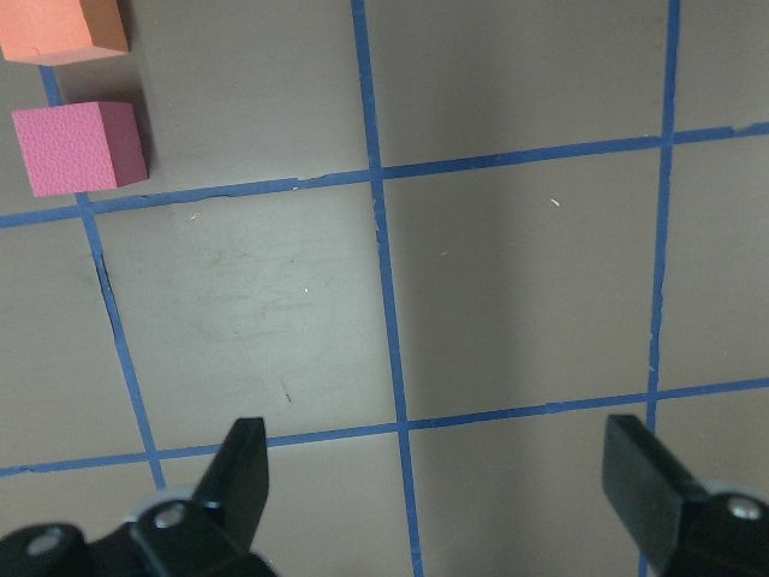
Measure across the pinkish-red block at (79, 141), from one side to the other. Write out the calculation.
Real span ≈ 6.0 cm
Edges: (75, 103), (85, 191)
Apparent span = sqrt((85 - 75)^2 + (191 - 103)^2) = 89 px
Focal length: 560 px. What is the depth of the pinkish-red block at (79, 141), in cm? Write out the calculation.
Distance from the camera = focal length * real span / apparent span = 560 * 6.0 / 89 = 37.8 cm
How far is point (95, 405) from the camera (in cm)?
51.5
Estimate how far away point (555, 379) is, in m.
0.526
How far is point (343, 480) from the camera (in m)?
0.552
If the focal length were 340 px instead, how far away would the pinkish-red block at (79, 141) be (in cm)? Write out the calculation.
Distance from the camera = focal length * real span / apparent span = 340 * 6.0 / 89 = 22.9 cm
